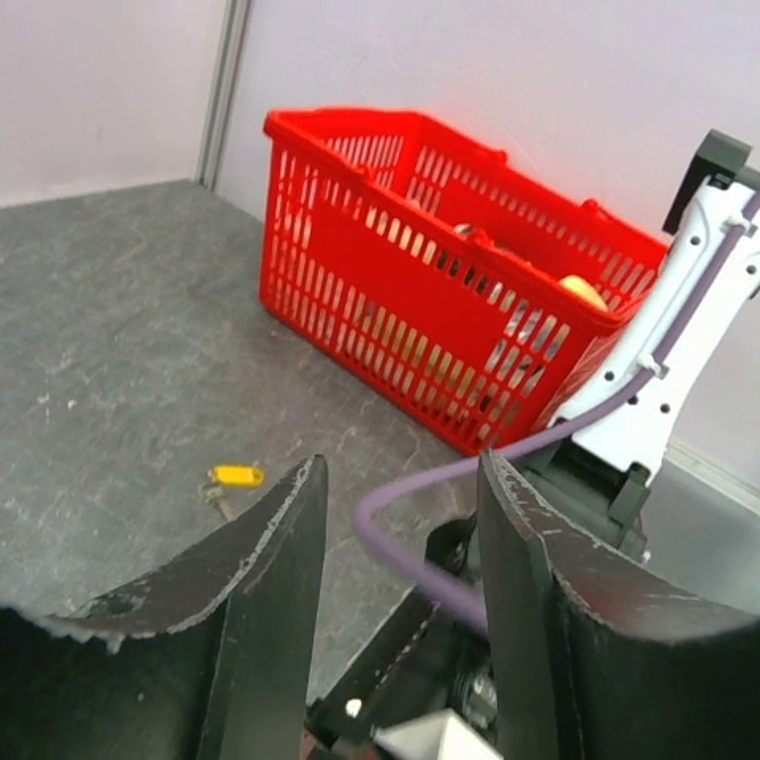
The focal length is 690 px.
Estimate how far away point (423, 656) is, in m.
0.32
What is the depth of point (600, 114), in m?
0.86
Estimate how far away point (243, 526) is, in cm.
10.0
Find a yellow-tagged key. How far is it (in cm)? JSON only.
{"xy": [243, 475], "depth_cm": 63.3}
